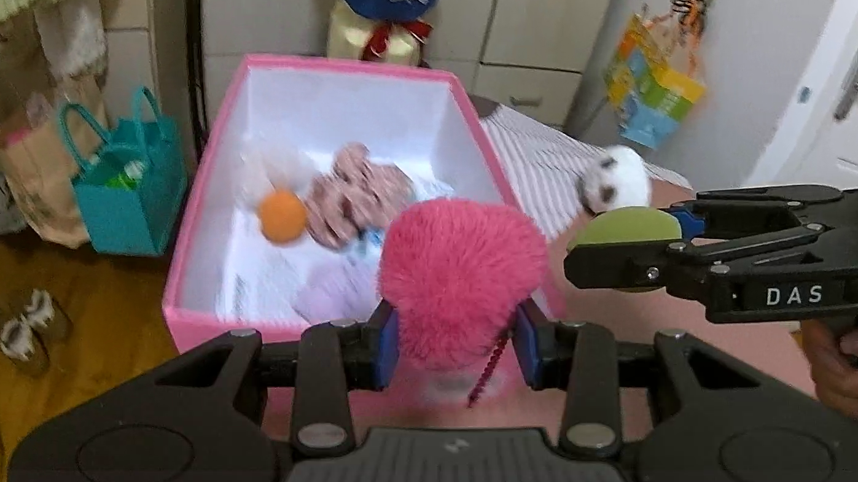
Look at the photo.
Query: With x increasing toward the image's left edge, which of the orange ball or the white plush animal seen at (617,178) has the larger x?
Result: the orange ball
Query: If a function returns true when its first argument is nearer the camera, does `check(the orange ball, the pink pompom)` return true?
Result: no
Query: If a pointer landed on the orange ball when it was meant for the pink pompom, which direction would correct it, right or left?
Result: right
Query: Does reaching the white plush animal with the camera take a longer move than reaching the pink pompom?
Result: yes
Query: Moving from the white plush animal to the pink pompom, does the horizontal pixel coordinate increase?
Result: no
